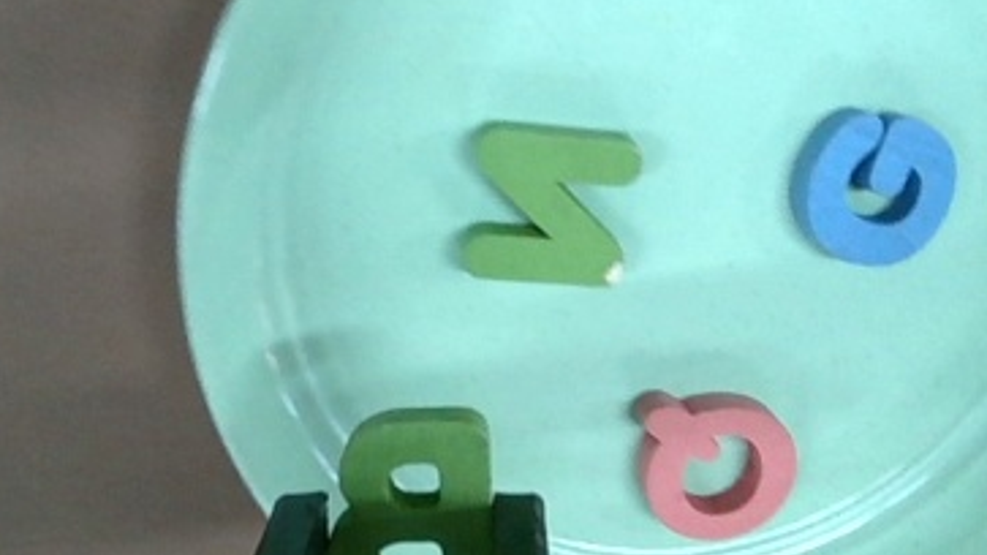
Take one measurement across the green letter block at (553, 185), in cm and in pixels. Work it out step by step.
Actual size ~ 3.0 cm
Opposite edges: (543, 282), (560, 128)
Apparent size = sqrt((560 - 543)**2 + (282 - 128)**2) = 155 px
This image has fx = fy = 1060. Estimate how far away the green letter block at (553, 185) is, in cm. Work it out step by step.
Depth = focal length * actual size / apparent size = 1060 * 3.0 / 155 = 20.5 cm
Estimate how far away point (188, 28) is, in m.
0.193
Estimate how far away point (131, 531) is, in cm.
21.8
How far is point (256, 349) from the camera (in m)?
0.192
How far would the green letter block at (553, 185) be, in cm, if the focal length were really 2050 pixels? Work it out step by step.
Depth = focal length * actual size / apparent size = 2050 * 3.0 / 155 = 39.7 cm
